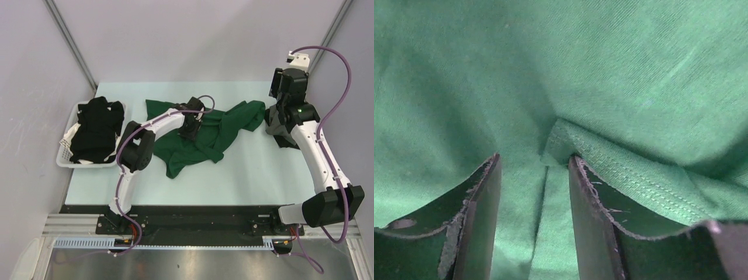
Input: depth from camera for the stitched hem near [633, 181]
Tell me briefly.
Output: Looks like 148 millimetres.
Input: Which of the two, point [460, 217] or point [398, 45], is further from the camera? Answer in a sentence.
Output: I think point [398, 45].
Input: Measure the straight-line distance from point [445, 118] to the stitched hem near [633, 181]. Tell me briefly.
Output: roughly 89 millimetres
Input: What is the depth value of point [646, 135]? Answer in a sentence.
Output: The depth is 146 millimetres.
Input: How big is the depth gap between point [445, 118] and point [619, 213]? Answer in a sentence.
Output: Point [445, 118] is farther by 49 millimetres.
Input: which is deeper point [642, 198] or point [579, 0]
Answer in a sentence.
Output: Point [642, 198] is farther.
